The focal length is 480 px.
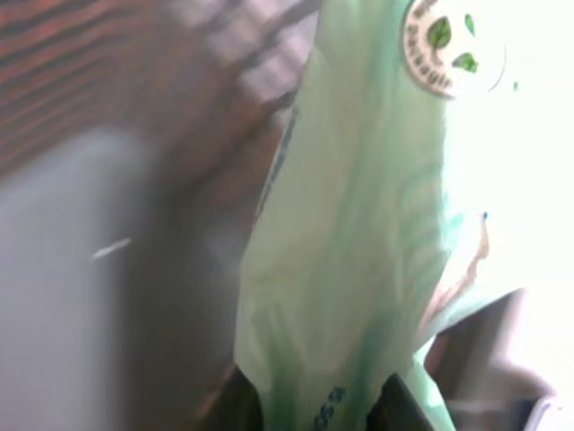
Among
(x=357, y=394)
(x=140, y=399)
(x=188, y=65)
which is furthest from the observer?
(x=188, y=65)

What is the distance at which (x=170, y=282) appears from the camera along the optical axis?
0.407 meters

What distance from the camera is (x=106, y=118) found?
0.398 m

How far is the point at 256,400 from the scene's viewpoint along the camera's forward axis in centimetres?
8.1

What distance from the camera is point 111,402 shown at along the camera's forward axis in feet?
1.159

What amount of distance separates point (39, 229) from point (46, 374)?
106mm

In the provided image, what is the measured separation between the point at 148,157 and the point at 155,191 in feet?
0.104

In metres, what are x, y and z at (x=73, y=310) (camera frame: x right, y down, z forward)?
(-0.159, 0.071, 0.360)

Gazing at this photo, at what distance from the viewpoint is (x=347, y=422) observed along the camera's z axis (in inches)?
2.82

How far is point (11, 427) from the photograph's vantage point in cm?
31.8

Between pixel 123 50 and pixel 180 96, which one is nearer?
pixel 123 50

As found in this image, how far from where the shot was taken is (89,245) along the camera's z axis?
0.381 m

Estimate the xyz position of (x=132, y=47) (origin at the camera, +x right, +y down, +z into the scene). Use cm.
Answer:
(-10.9, -11.9, 34.1)

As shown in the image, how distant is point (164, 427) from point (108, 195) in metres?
0.189

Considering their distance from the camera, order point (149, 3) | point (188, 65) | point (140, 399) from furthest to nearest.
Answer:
point (188, 65) > point (140, 399) > point (149, 3)

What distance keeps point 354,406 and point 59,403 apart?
0.329m

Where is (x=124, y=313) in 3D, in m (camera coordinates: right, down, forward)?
(-0.127, 0.077, 0.379)

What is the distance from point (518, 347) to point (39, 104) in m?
0.595

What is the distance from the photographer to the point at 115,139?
0.417 meters

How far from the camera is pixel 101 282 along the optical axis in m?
0.377

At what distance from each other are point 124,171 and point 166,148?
0.044 meters

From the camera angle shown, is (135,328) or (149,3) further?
(135,328)
